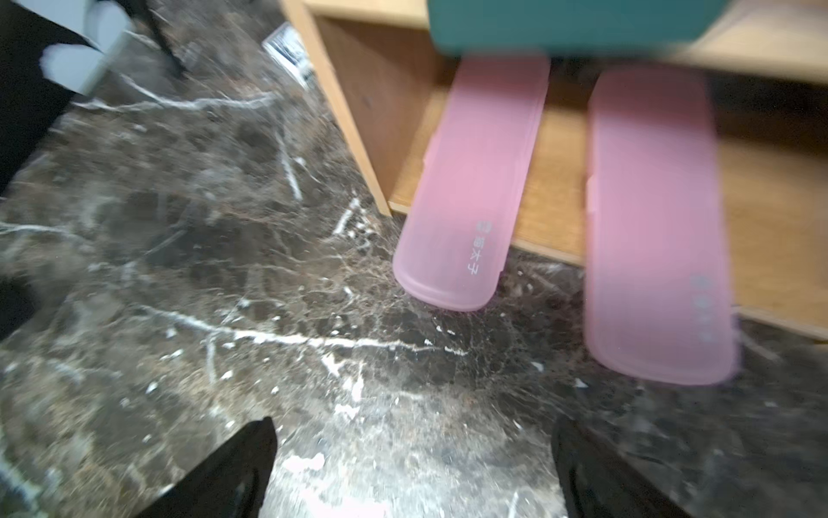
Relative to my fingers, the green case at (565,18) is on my right.
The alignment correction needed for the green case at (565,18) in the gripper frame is 4.3 cm to the right and 10.9 cm up.
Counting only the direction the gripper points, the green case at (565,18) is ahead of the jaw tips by 4.0 cm.
